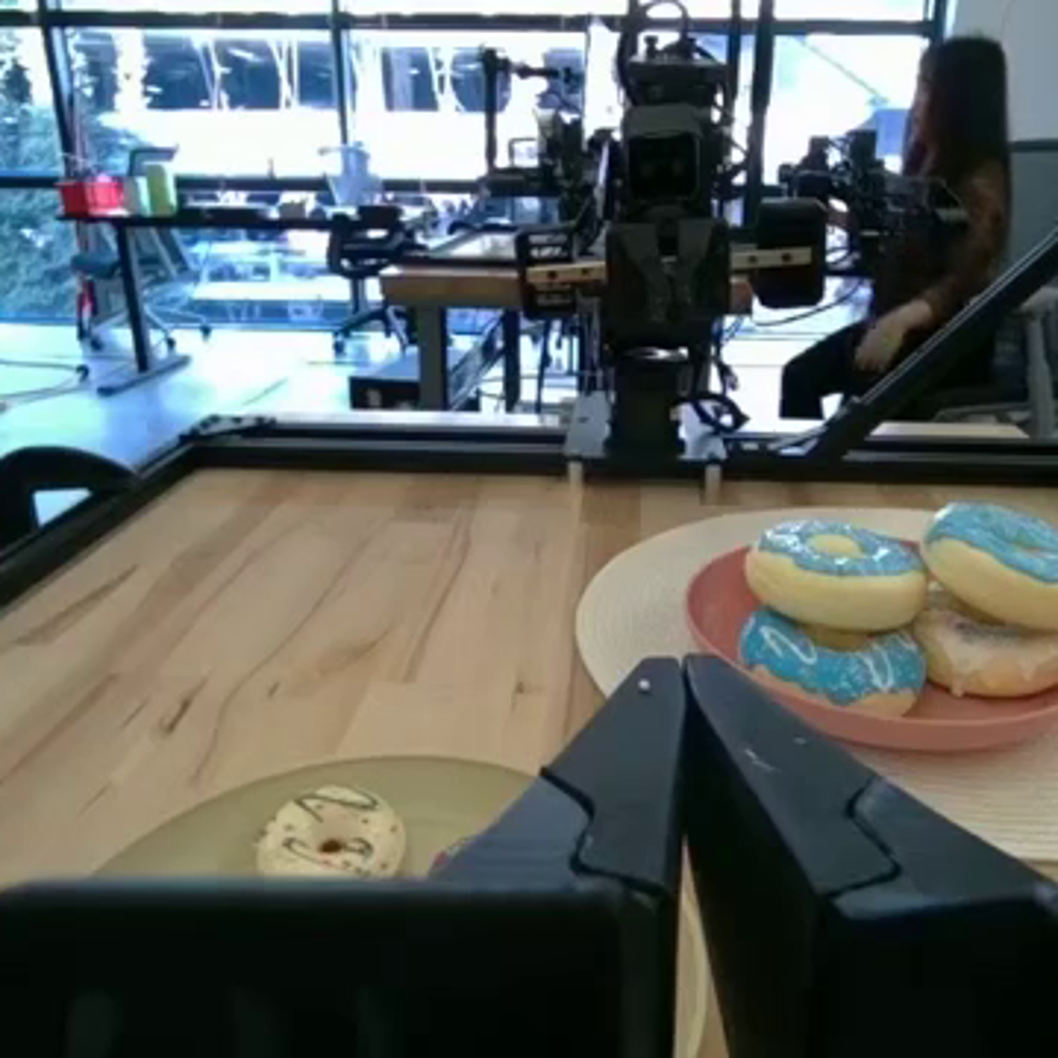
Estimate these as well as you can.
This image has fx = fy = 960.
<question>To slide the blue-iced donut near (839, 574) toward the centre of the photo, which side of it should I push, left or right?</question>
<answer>right</answer>
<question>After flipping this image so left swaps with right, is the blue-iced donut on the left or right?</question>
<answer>left</answer>
